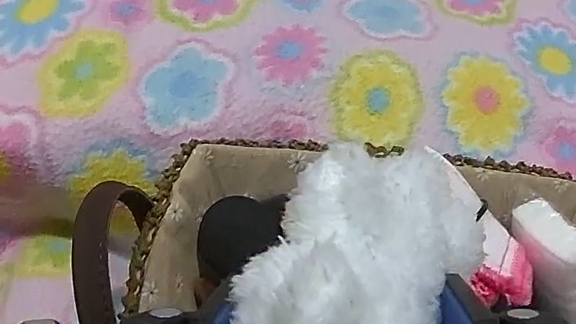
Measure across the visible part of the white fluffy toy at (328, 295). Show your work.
Actual size ≈ 4.6 cm
Edge pixels: (232, 289), (437, 302)
Size in pixels = √((437 - 232)² + (302 - 289)²) = 205 px
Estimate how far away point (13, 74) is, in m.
0.27
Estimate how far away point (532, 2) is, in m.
0.41
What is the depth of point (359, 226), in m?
0.13
